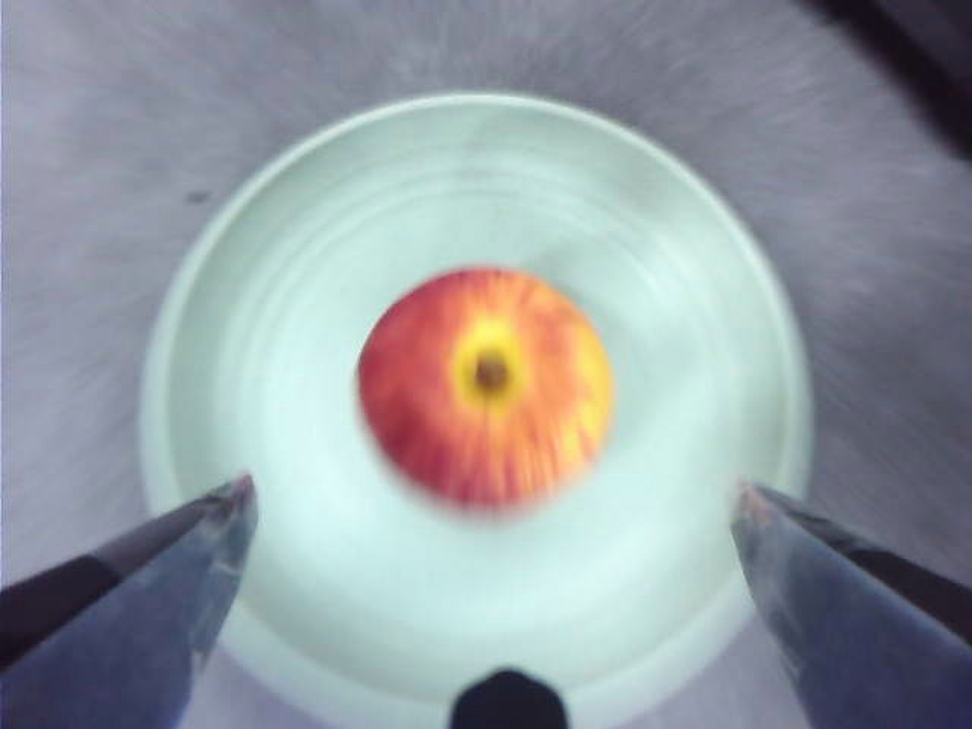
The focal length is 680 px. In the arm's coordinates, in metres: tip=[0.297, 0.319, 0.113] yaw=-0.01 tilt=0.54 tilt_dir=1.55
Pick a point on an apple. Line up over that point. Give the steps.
Apple: pixel (486, 386)
Spot straight below the gripper: (495, 491)
Offset right in the image ≈ -0.002 m
Offset up in the image ≈ 0.025 m
Image right, in the arm's axes = (cos(yaw), sin(yaw)) = (cos(-0.01), sin(-0.01)) = (1.000, -0.010)
Image up, in the arm's axes = (-sin(yaw), cos(yaw)) = (0.010, 1.000)
Move = offset right × image right + offset up × image up = -0.002 × (1.000, -0.010) + 0.025 × (0.010, 1.000) = (-0.002, 0.025) m
Target = tip + move = (0.297, 0.319) + (-0.002, 0.025) = (0.295, 0.344) m
Distance to move = √((-0.002)² + 0.025²) = 0.025 m
Lined up to begin with (within 0.02 m)? 0.025 ≥ 0.02, so no
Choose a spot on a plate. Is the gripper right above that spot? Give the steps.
Plate: pixel (304, 272)
Spot straight below the gripper: (495, 491)
Offset right in the image ≈ -0.067 m
Offset up in the image ≈ 0.073 m
Image right, in the arm's axes = (cos(yaw), sin(yaw)) = (cos(-0.01), sin(-0.01)) = (1.000, -0.010)
Image up, in the arm's axes = (-sin(yaw), cos(yaw)) = (0.010, 1.000)
Move = offset right × image right + offset up × image up = -0.067 × (1.000, -0.010) + 0.073 × (0.010, 1.000) = (-0.066, 0.074) m
Target = tip + move = (0.297, 0.319) + (-0.066, 0.074) = (0.231, 0.393) m
Distance to move = √((-0.066)² + 0.074²) = 0.099 m
Lined up (within 0.02 m)? 0.099 ≥ 0.02, so no
